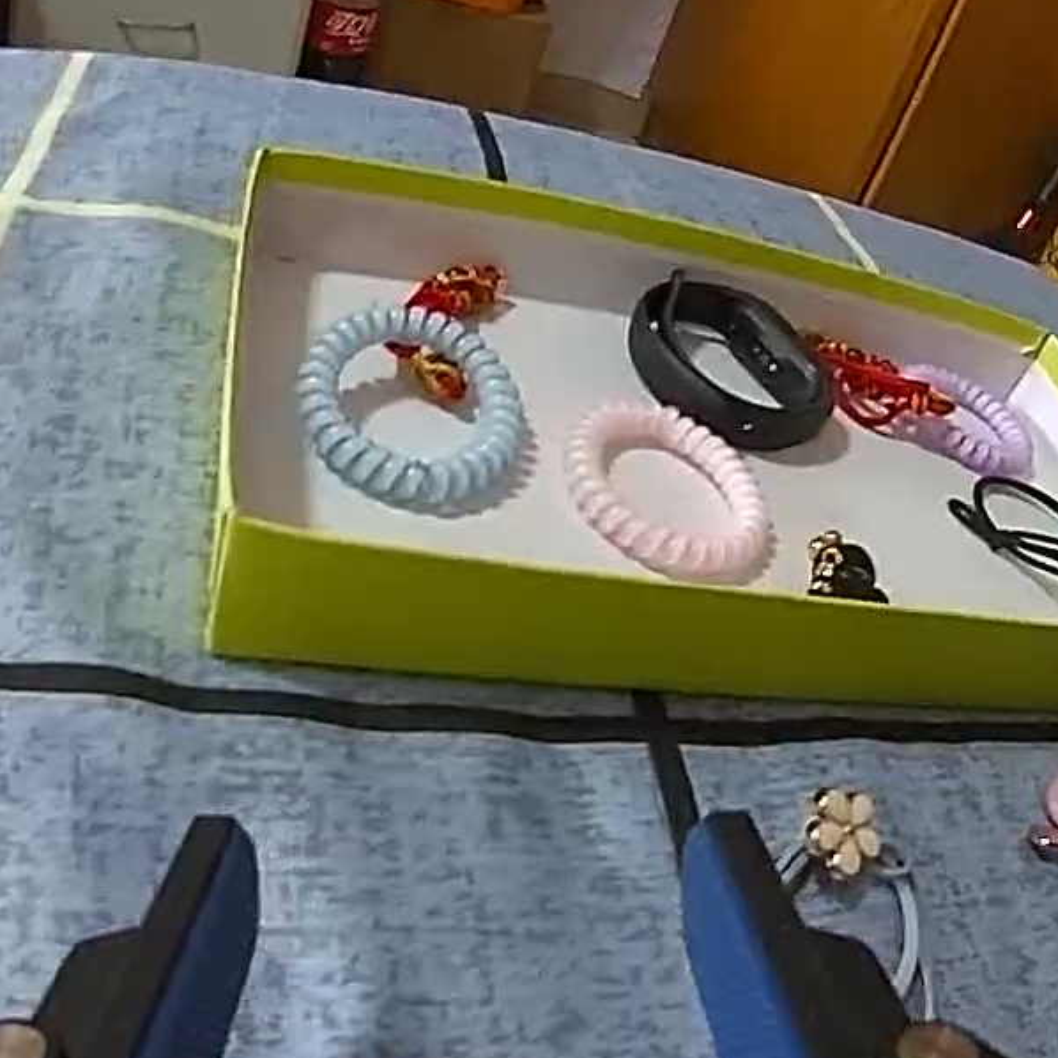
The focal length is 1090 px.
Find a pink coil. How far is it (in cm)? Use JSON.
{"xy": [641, 536], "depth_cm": 23.9}
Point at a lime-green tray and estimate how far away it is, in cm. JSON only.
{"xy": [298, 593], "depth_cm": 18.3}
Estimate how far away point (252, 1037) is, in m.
0.146
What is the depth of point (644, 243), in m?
0.309
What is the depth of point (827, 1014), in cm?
8.3
